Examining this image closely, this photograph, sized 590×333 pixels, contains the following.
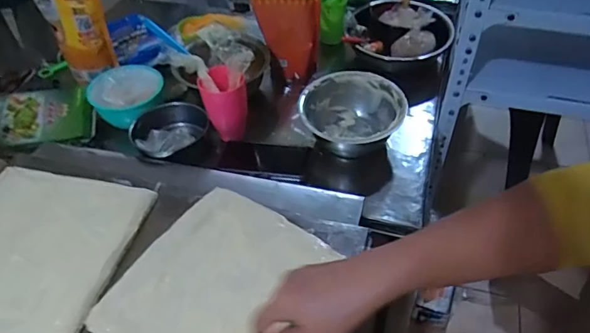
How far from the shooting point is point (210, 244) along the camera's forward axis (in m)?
0.628

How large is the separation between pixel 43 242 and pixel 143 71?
409mm

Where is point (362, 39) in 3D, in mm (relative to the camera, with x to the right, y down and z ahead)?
(152, -282, 1002)

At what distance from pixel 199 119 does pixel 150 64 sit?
0.565ft

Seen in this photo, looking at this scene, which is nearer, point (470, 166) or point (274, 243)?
point (274, 243)

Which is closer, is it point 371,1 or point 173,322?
point 173,322

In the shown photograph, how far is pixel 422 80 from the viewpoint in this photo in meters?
1.052

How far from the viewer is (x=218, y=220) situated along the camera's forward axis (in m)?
0.651

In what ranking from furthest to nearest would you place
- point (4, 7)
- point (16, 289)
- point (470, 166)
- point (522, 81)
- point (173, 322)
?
point (4, 7) > point (470, 166) > point (522, 81) > point (16, 289) > point (173, 322)

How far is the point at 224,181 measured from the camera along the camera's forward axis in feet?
2.575

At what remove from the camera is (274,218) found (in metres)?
0.651

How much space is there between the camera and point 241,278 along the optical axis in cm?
59.4

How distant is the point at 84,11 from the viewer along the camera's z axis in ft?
2.919

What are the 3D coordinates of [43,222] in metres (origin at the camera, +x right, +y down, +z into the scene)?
(-0.348, 0.078, 0.670)

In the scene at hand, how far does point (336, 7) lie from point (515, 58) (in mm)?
408

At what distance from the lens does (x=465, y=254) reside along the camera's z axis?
1.185 ft

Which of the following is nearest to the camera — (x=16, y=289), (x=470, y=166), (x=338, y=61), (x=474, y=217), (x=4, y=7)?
(x=474, y=217)

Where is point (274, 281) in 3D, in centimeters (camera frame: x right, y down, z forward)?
(-2.5, 14.6, 58.1)

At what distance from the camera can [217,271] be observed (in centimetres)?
60.3

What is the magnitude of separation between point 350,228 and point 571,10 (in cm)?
50.7

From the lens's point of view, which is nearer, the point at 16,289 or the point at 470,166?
the point at 16,289

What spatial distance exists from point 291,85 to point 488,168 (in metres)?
1.048

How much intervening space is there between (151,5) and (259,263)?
37.82 inches
